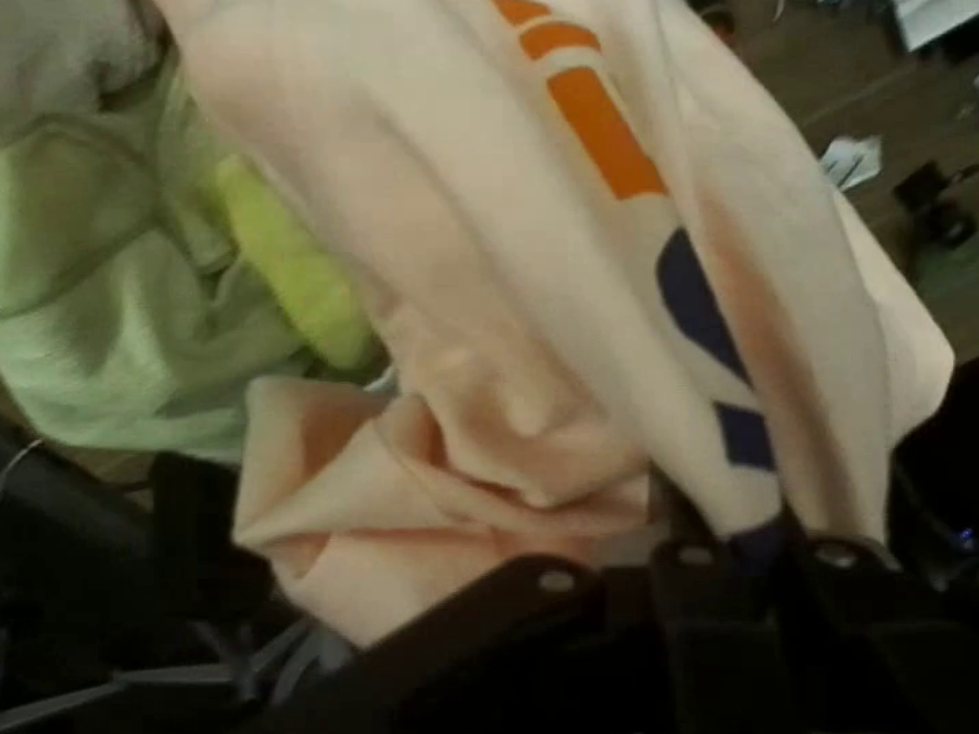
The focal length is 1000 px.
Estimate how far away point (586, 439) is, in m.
0.162
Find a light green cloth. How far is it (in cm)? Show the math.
Position in the image: (134, 326)
Edge pixels: (46, 119), (194, 456)
Apparent size = √((194 − 46)² + (456 − 119)²) = 368 px
True size ≈ 15.0 cm
Depth = focal length × true size ÷ apparent size = 1000 × 15.0 ÷ 368 = 40.8 cm
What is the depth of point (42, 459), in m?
2.014
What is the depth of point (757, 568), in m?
0.137
